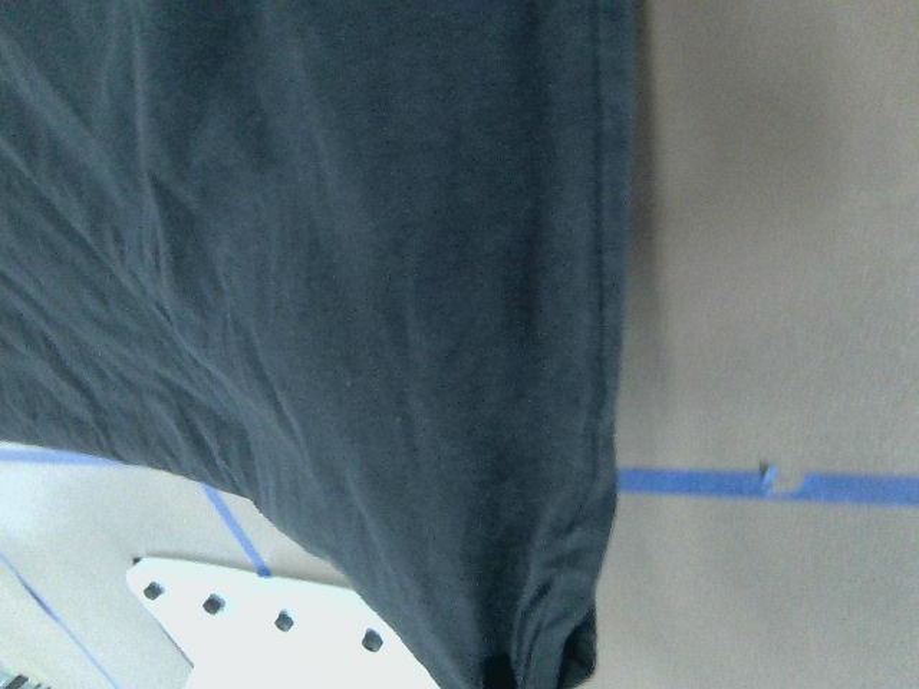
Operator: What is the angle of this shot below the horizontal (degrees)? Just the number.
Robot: 46
